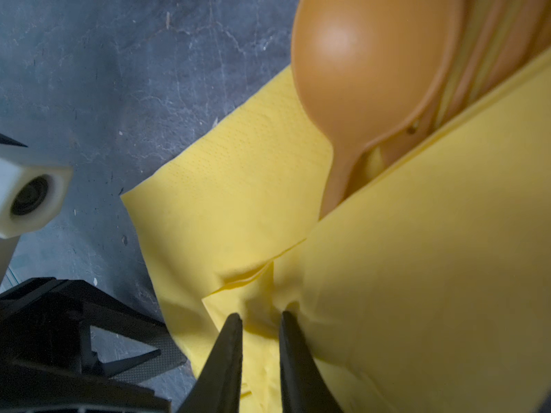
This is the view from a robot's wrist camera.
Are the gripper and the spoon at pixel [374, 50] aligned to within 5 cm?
no
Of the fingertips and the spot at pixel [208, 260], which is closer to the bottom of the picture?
the fingertips
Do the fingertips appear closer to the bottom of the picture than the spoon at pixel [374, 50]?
yes
